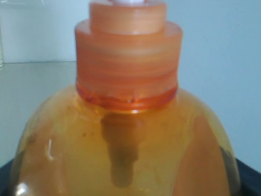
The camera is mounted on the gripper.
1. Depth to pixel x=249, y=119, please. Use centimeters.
Roughly 42.3 cm.
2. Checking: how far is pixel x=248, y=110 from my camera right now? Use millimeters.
Looks like 423 mm.
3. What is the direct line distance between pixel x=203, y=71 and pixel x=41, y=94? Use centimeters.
Looks like 41.3 cm.
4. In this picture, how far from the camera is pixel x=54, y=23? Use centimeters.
Somewhere near 66.7 cm.
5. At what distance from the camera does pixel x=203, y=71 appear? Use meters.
Approximately 0.511 m.
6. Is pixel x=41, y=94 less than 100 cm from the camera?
Yes.
